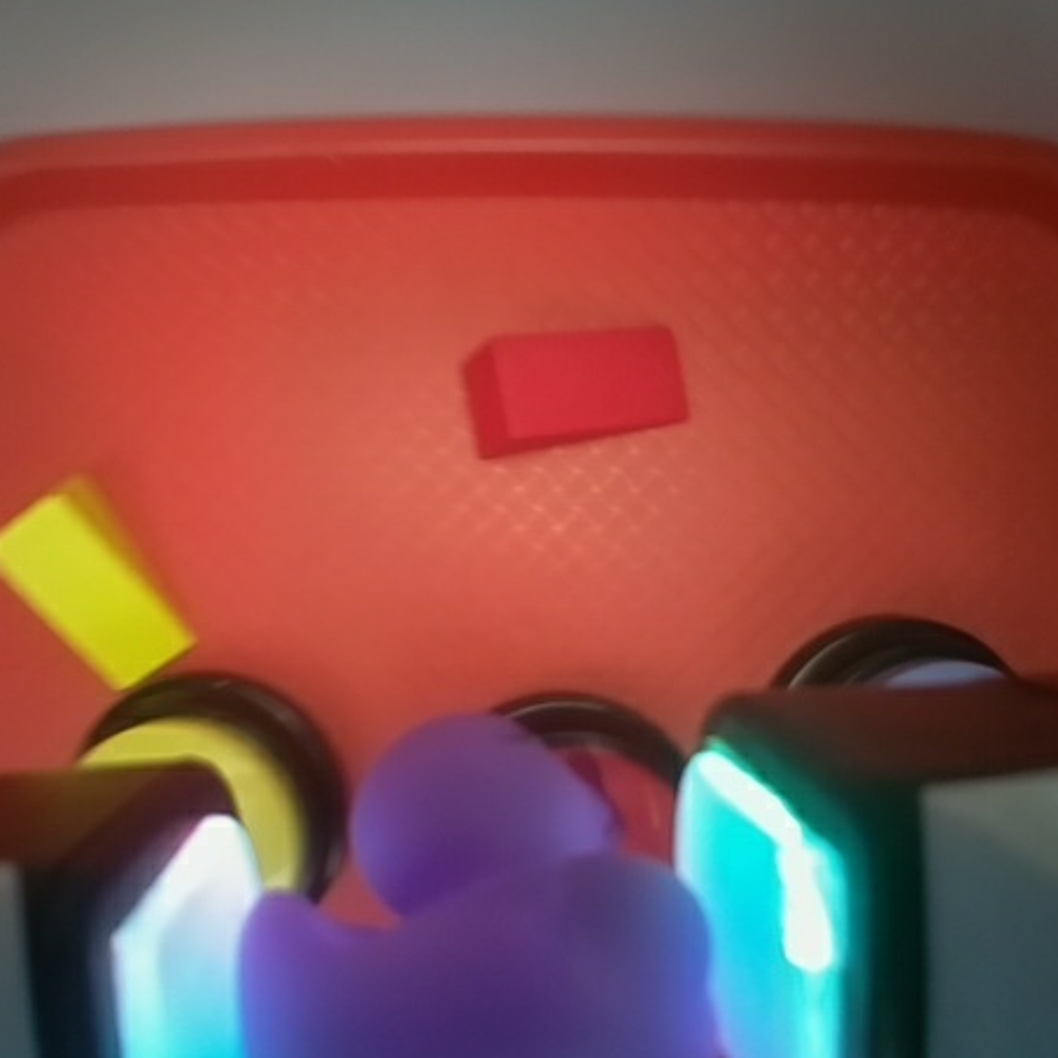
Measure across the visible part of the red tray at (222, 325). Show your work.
True size ~ 16.8 cm
Opposite edges: (520, 121), (533, 692)
Apparent size = sqrt((533 - 520)**2 + (692 - 121)**2) = 571 px
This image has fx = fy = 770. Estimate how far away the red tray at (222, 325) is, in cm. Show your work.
Depth = focal length * true size / apparent size = 770 * 16.8 / 571 = 22.7 cm
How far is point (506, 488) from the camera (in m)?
0.23
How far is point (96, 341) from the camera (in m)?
0.24
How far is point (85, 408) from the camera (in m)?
0.24
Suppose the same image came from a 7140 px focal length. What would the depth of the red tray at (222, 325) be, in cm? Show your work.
Depth = focal length * true size / apparent size = 7140 * 16.8 / 571 = 210.1 cm
